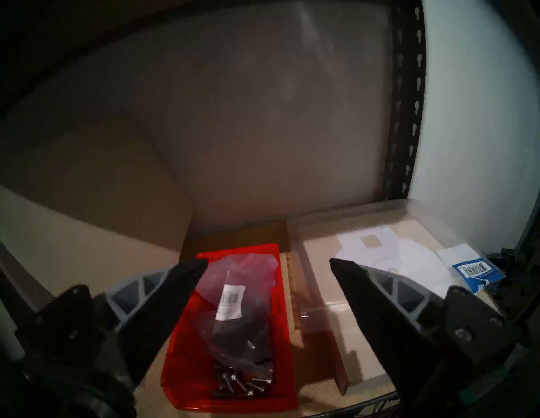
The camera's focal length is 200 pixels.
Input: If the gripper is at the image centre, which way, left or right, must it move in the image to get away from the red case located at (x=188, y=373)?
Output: right
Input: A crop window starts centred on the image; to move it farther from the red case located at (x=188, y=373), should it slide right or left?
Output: right
